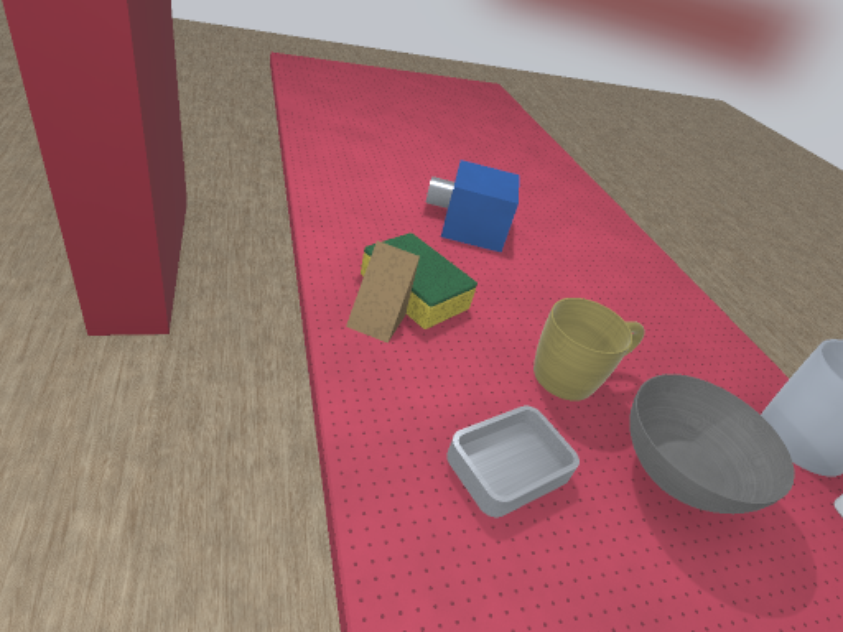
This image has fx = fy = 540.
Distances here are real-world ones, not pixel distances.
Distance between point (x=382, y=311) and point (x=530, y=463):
18.5 cm
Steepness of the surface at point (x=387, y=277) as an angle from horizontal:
56°
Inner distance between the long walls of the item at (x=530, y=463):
5.6 cm
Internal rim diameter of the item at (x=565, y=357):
6.9 cm
